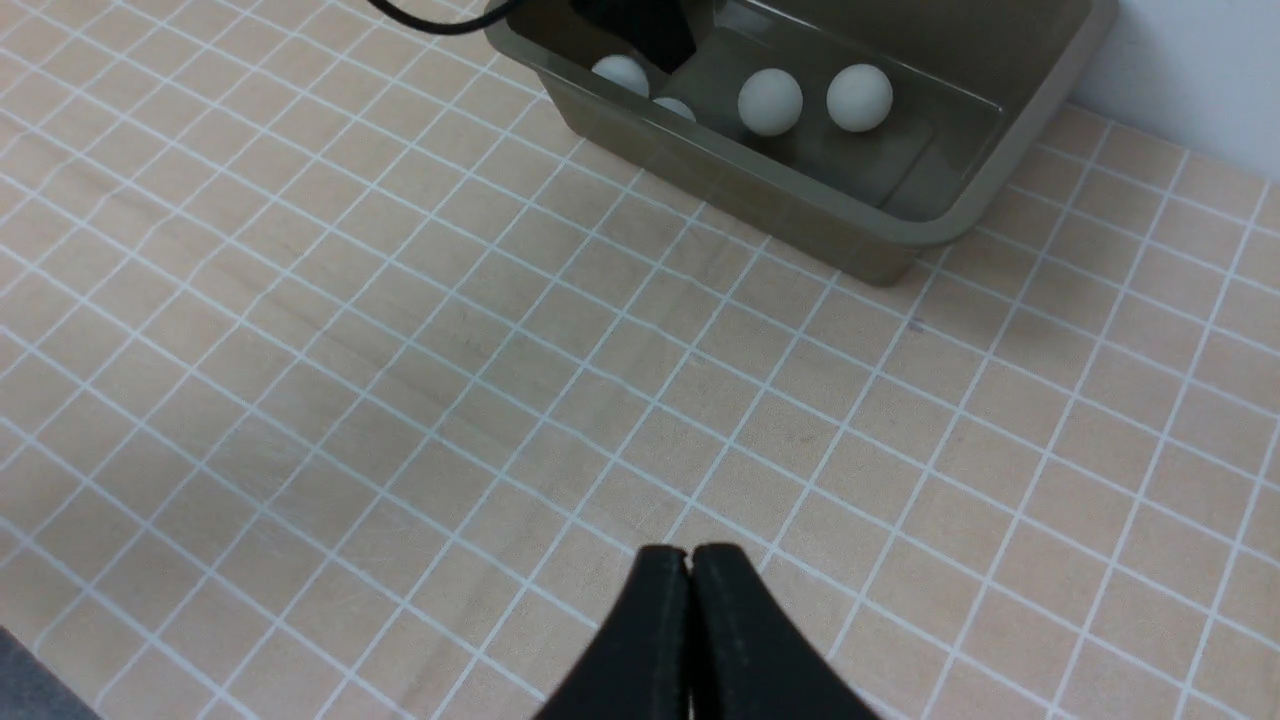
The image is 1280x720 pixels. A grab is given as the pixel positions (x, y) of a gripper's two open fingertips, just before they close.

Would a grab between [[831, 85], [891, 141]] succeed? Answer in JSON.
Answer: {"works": true}

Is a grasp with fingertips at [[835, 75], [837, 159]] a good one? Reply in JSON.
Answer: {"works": true}

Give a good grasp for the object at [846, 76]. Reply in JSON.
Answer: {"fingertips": [[820, 101], [892, 129]]}

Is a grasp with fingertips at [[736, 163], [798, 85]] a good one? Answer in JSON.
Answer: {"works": true}

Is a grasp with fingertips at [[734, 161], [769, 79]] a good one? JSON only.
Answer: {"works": true}

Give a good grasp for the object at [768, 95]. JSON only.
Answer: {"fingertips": [[721, 121], [815, 125]]}

